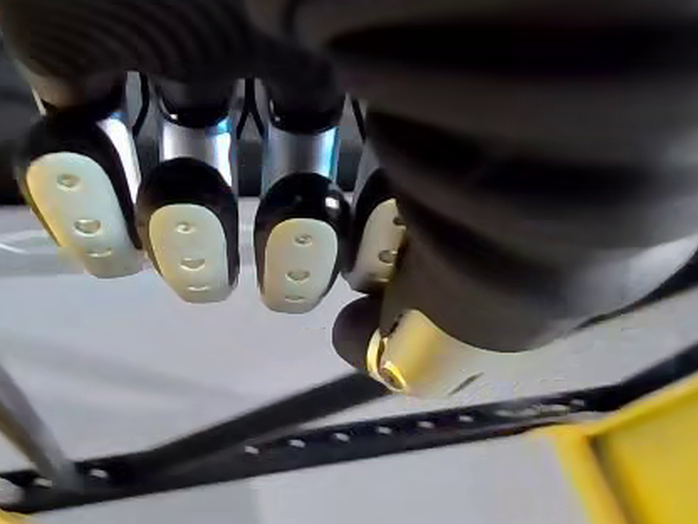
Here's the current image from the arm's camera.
> Depth estimate for the point at column 445, row 286, please.
0.079 meters
> Which one is more distant from the lens: the point at column 302, row 244 or the point at column 245, row 20?
the point at column 302, row 244
> Tell me how far into the scene the point at column 264, row 96 sits, measured from the camera.
0.095 meters
> What's the camera depth reading for the point at column 413, row 2?
0.050 meters
> Please give distance of the point at column 628, row 296 from the point at column 445, row 286.
0.024 meters
> If you stretched a string from the point at column 413, row 2 straight to the point at column 442, row 199, how long would it be?
0.021 meters
